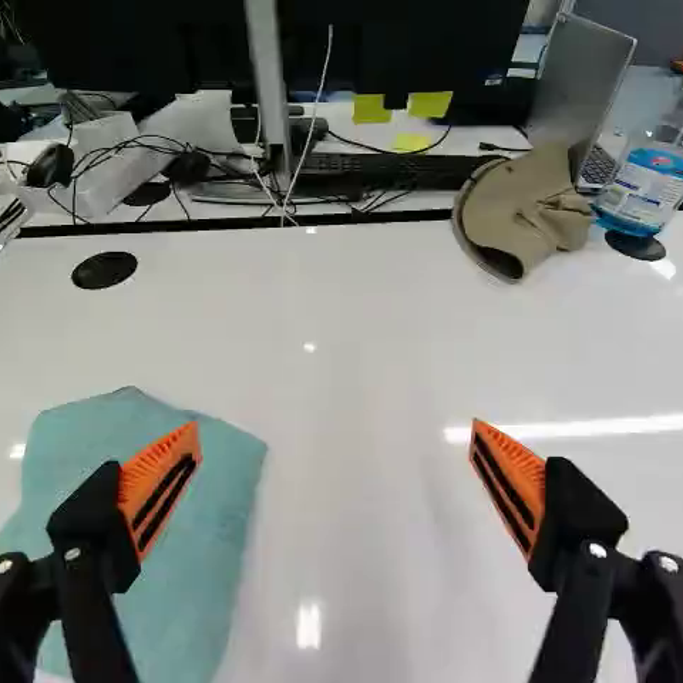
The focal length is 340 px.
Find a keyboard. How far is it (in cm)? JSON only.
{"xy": [325, 171], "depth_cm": 61.5}
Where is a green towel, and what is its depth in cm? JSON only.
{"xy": [177, 608], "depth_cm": 23.7}
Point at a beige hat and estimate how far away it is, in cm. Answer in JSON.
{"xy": [521, 212], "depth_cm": 53.5}
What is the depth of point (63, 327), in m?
0.417
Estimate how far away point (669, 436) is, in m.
0.332
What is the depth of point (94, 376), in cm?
37.2
